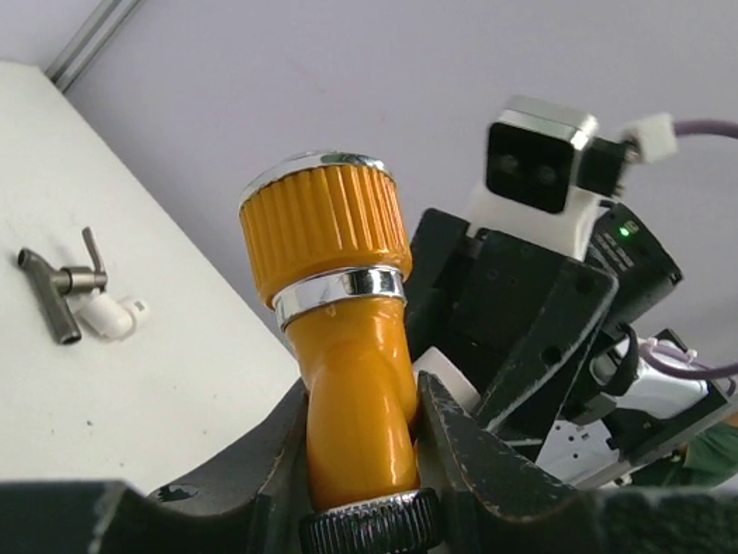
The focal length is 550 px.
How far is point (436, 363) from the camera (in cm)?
24.4
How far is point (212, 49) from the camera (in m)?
0.793
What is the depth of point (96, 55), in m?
0.814
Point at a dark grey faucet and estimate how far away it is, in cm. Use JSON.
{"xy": [54, 284], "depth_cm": 53.4}
